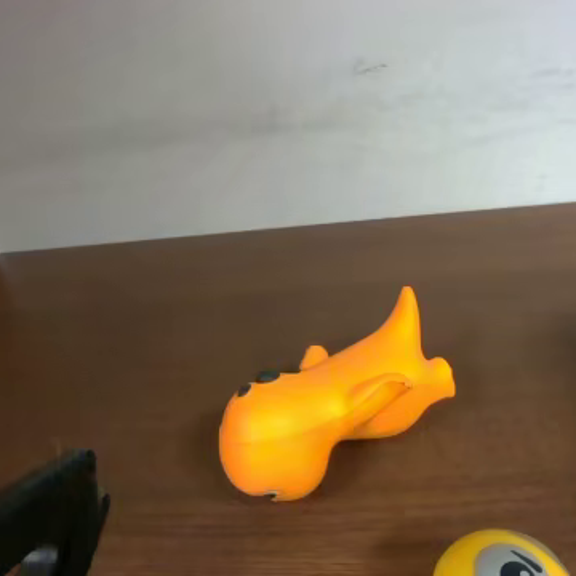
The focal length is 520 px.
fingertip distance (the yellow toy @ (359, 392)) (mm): 188
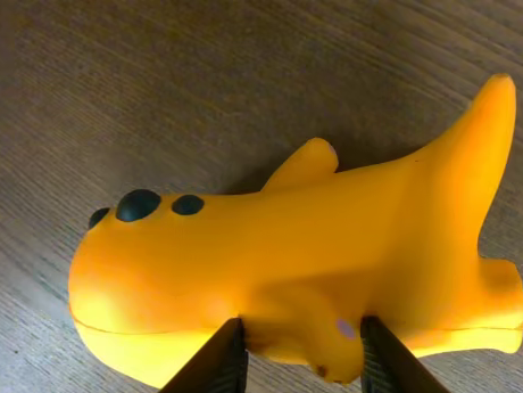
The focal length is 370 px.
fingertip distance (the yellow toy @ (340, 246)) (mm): 27
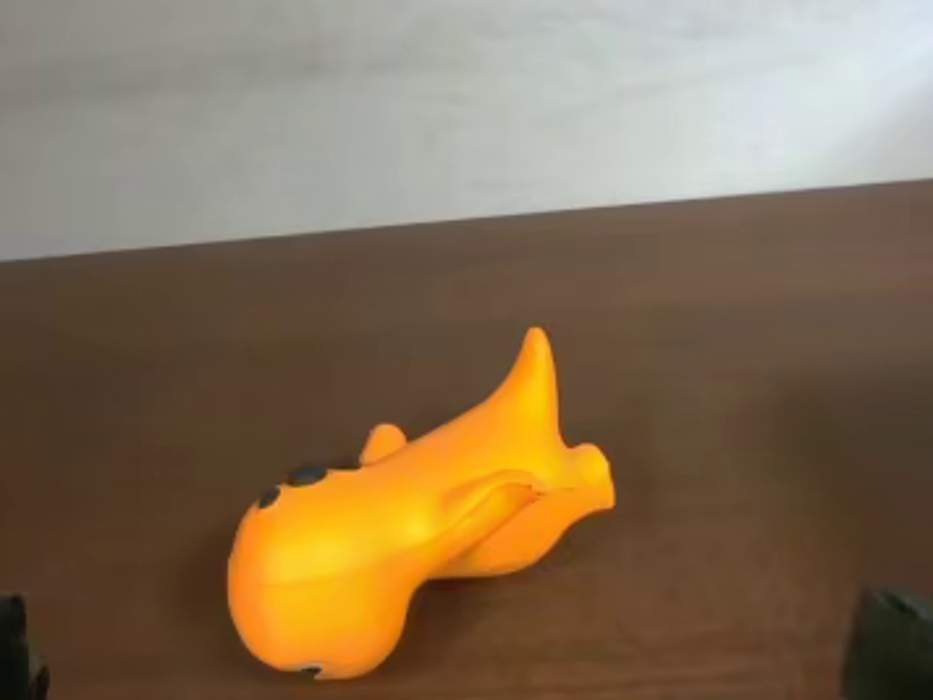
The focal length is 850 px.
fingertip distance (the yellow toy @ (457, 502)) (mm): 189
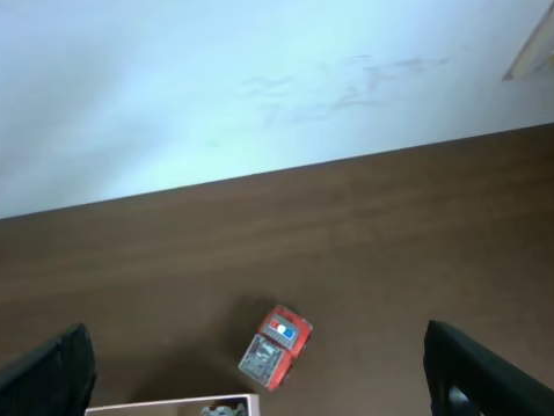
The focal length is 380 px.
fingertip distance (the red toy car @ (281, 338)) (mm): 370
